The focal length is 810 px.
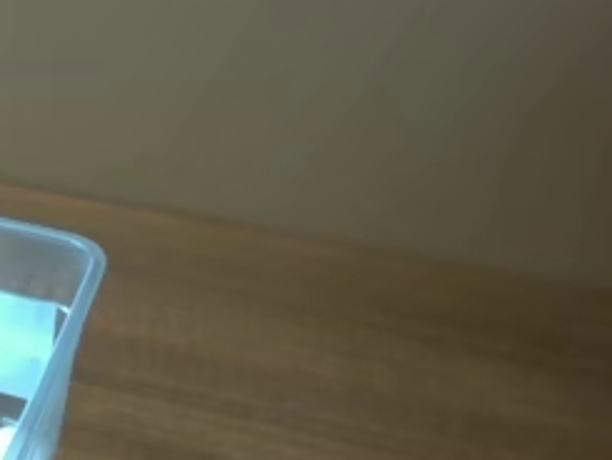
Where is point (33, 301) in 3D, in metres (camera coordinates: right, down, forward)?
(-0.126, 0.033, 0.361)

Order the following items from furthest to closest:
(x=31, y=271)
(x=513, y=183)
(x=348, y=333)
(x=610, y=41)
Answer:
(x=513, y=183) → (x=610, y=41) → (x=348, y=333) → (x=31, y=271)

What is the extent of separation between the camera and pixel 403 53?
592 mm

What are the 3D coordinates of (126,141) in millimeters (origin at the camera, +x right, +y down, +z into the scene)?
(-135, -68, 605)

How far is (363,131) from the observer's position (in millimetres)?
615

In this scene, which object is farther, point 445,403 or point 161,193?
point 161,193

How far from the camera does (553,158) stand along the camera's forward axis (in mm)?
634

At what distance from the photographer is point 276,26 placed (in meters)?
0.577

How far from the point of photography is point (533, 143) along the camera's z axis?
628mm

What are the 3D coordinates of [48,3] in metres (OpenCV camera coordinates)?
(-0.180, -0.161, 0.556)

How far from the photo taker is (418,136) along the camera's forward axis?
0.620m

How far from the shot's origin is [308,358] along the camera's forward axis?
489mm

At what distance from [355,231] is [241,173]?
9.9cm

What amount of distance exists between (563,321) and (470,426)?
0.176 metres

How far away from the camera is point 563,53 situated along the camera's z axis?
0.601m

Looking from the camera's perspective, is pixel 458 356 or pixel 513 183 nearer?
pixel 458 356

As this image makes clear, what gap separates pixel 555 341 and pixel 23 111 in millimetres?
406

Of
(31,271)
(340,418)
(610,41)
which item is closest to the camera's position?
(31,271)

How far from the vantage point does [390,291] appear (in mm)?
593

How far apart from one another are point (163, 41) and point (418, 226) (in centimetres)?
23.7

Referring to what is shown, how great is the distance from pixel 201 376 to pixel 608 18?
0.358 m

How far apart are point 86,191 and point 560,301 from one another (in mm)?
359

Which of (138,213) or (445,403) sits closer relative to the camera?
(445,403)
